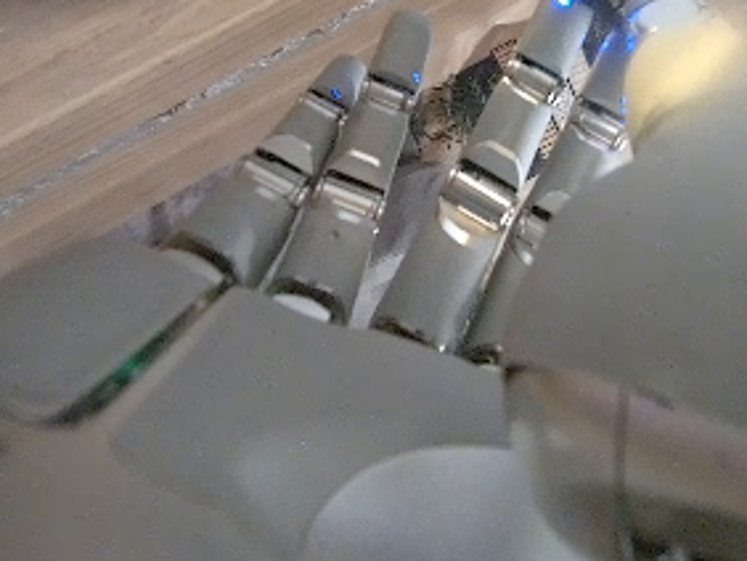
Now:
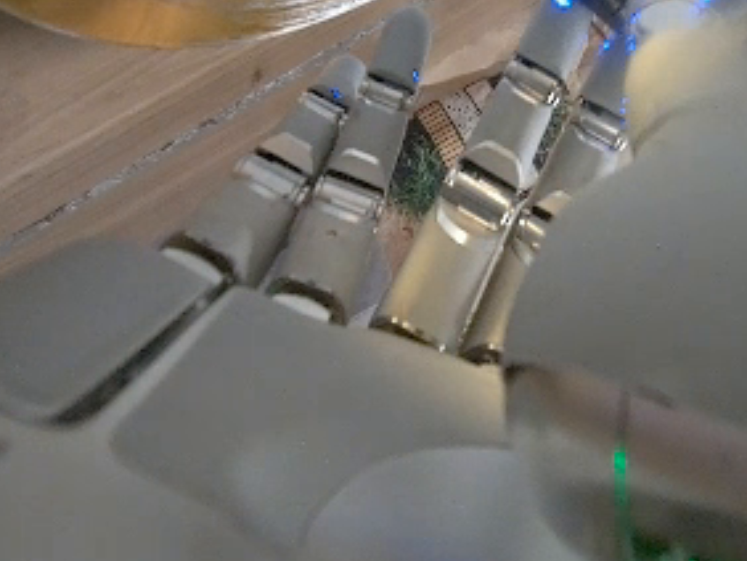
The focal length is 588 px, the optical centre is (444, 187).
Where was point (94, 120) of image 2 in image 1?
[229, 11]
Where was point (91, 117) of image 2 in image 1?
[228, 7]
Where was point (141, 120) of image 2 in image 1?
[265, 19]
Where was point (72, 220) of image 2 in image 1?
[186, 120]
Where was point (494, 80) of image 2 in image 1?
hidden
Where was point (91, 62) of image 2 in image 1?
out of view
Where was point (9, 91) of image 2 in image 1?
out of view
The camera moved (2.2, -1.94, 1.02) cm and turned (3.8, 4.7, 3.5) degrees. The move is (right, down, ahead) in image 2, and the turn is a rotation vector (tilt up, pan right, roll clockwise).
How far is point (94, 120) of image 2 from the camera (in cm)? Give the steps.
Same point in image 1: (229, 11)
Lens distortion: small, but non-square pixels can throw off triangulation
Depth: about 21.1 cm
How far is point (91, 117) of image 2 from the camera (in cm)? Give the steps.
Same point in image 1: (228, 7)
Lens distortion: small, but non-square pixels can throw off triangulation
Depth: about 20.8 cm
